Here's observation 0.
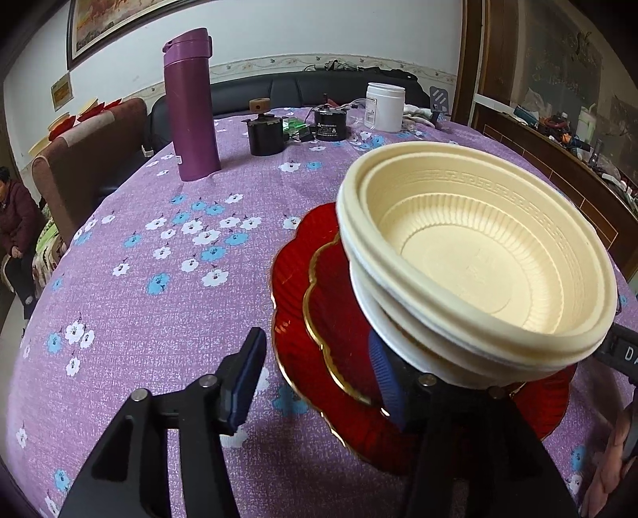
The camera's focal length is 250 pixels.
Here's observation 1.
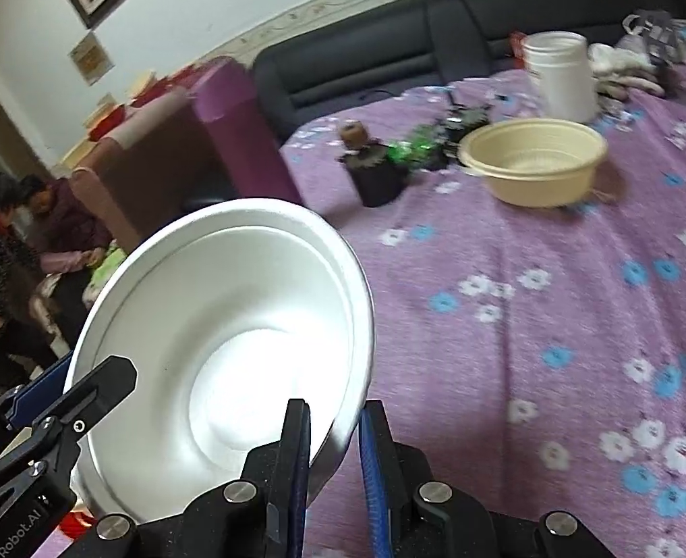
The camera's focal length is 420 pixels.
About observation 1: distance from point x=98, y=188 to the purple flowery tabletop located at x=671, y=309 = 150.7 centimetres
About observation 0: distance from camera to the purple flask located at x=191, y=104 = 23.3 centimetres
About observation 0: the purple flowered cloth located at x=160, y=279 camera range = 18.0 centimetres
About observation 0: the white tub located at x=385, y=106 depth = 41.3 centimetres
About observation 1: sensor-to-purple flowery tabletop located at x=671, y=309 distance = 22.7 centimetres
